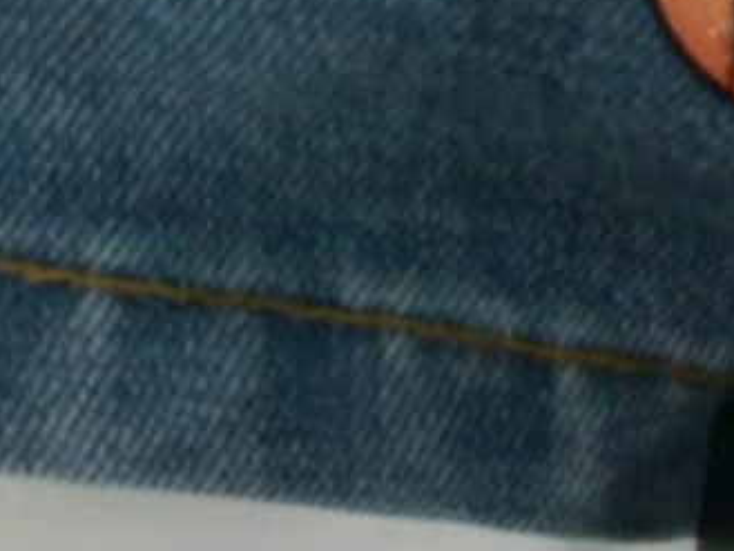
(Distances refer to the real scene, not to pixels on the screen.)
The spot at pixel (732, 465) and the spot at pixel (70, 320) are 2in apart.
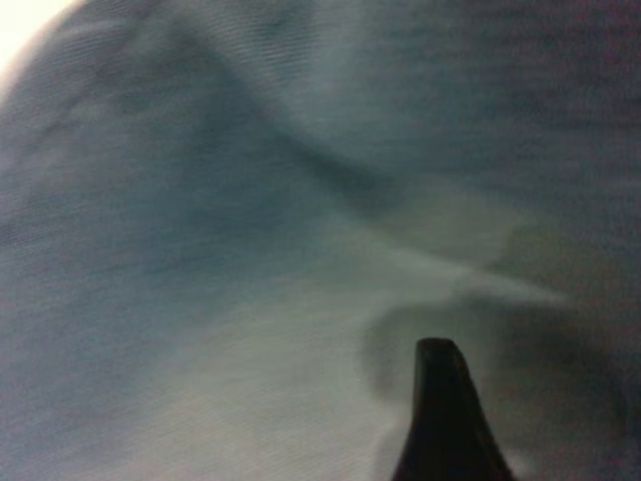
The spot at pixel (72, 422) and the spot at pixel (69, 322) are 1in apart.
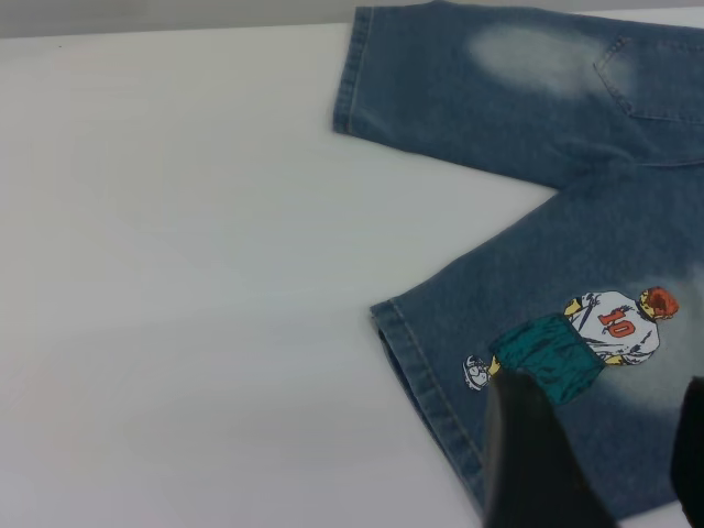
The spot at pixel (331, 141) and the spot at pixel (526, 347) are 10in apart.
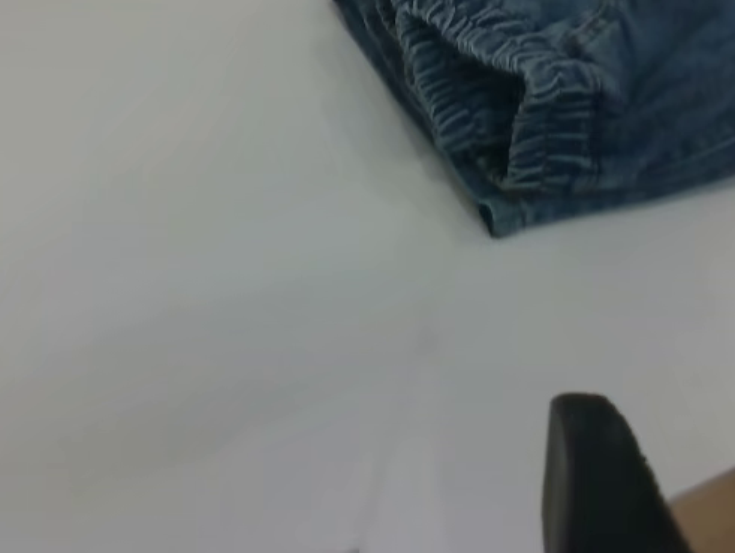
The spot at pixel (282, 248) and the spot at pixel (80, 81) are 6in apart.
